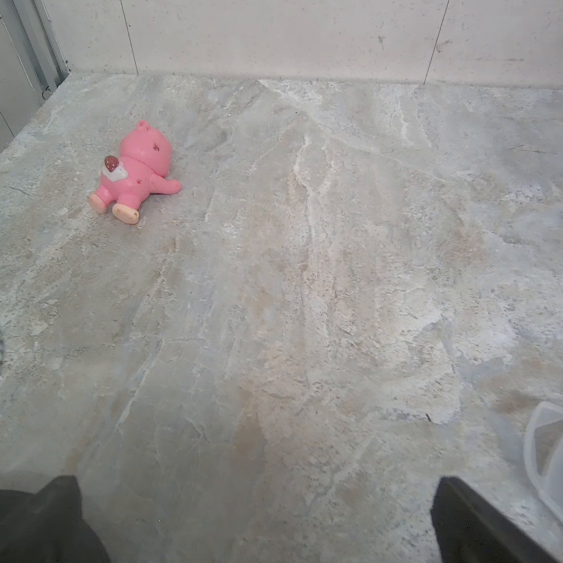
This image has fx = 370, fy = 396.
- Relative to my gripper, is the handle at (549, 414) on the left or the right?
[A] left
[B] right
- B
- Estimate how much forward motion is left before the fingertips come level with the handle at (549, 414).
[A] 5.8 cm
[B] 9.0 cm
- A
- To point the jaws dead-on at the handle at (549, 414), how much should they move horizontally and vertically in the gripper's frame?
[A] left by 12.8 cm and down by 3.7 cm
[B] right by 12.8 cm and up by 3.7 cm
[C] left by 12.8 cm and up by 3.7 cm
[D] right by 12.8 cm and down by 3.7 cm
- D
